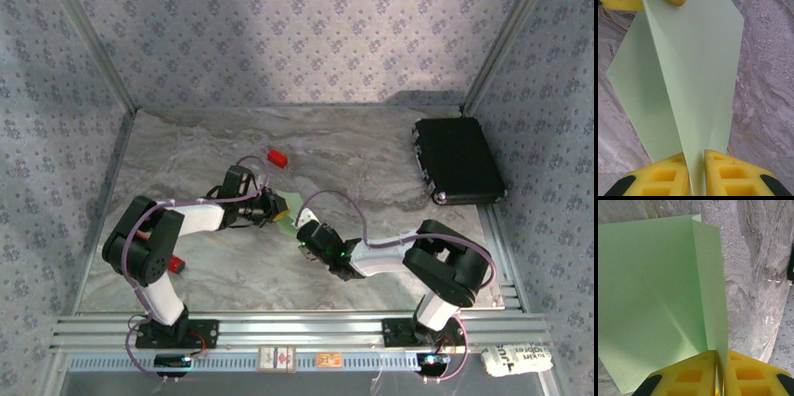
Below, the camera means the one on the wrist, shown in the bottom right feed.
Depth of the paper near (645, 302) from the viewer?
The camera is 0.104 m from the paper near (645, 302).
Is the gripper to the left of the paper near (645, 302) in the image? (Y/N)
N.
Tool frame: the paper near (645, 302)'s up/down offset from the tool axis?
Move 0.024 m up.
